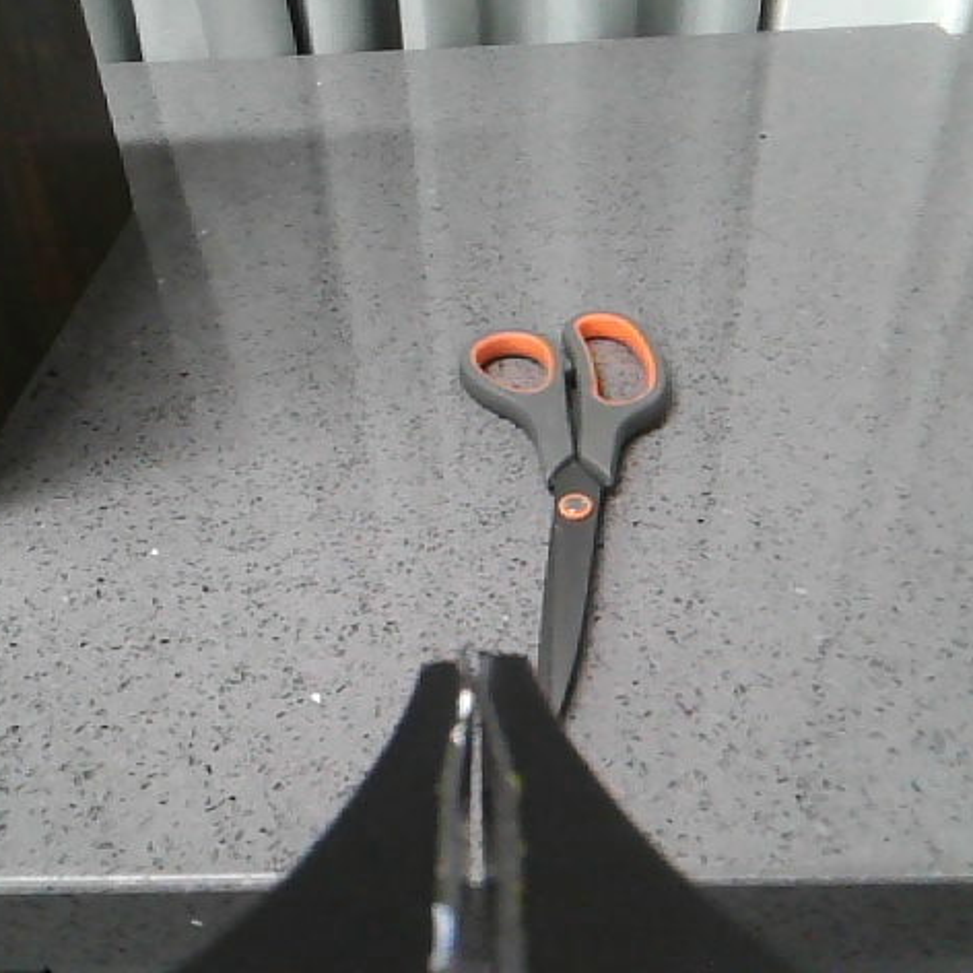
**Question:** Report the distance the scissors at pixel column 578, row 421 lies ahead of the fingertips along the gripper's heading. Use a full sentence.
**Answer:** The approach-axis offset between the TCP and the scissors at pixel column 578, row 421 is 24.6 cm.

**Question:** So is the scissors at pixel column 578, row 421 left of the fingers, or right of them? Use a full sentence.
**Answer:** From the hand's current position, the scissors at pixel column 578, row 421 are to the right.

